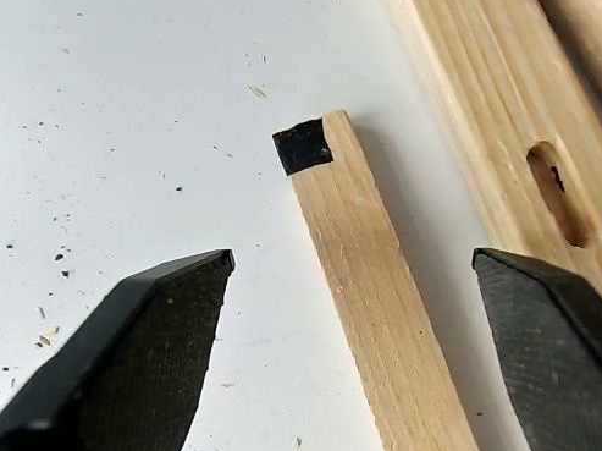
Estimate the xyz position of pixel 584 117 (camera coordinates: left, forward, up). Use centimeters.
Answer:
(-10.0, 12.1, 3.8)

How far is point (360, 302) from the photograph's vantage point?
123mm

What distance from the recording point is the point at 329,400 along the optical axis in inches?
4.93

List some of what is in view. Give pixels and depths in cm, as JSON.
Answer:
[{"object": "crossbar", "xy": [368, 319], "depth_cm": 12.1}]

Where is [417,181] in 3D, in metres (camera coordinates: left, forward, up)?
(-0.045, 0.140, 0.017)

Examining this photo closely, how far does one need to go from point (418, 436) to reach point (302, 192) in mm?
89

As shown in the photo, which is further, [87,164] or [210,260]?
[87,164]

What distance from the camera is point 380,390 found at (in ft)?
0.38

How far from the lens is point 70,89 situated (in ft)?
0.54

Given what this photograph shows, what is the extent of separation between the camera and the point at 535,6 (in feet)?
0.44

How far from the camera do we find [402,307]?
12.1cm

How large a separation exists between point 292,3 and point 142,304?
5.89 inches

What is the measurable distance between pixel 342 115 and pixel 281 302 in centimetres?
7.3

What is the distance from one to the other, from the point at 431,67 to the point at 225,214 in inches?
3.86

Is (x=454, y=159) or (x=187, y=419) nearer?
(x=187, y=419)

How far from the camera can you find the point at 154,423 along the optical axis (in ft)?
0.23

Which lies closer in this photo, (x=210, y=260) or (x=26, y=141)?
(x=210, y=260)

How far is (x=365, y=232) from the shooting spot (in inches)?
5.03
